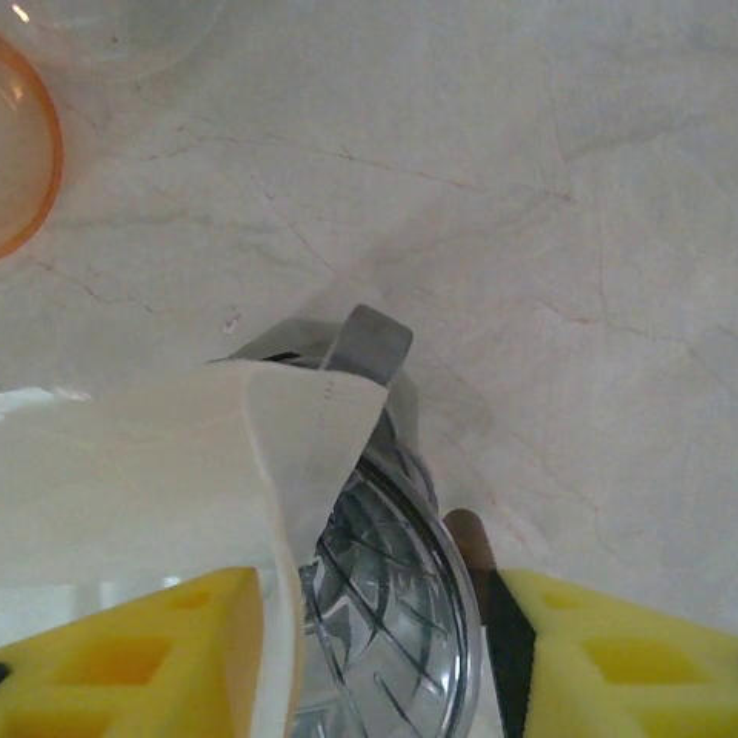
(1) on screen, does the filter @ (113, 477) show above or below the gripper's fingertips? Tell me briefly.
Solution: In the image, the filter @ (113, 477) is above the gripper's fingertips.
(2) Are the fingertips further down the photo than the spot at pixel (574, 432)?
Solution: Yes.
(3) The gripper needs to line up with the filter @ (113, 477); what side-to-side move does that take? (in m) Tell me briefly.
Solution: 0.04 m to the left or so.
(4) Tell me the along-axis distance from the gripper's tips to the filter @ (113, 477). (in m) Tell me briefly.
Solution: Estimated 0.01 m.
